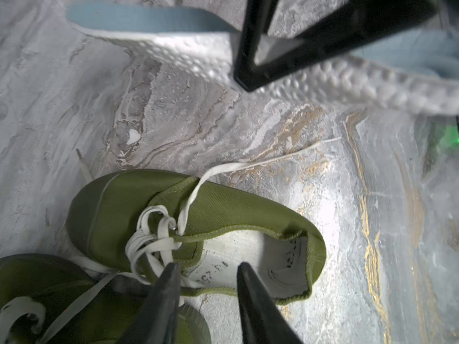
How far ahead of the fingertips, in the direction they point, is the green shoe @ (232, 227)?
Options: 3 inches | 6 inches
3 inches
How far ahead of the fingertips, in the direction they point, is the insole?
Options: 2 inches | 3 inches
3 inches
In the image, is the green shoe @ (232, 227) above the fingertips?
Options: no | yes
yes
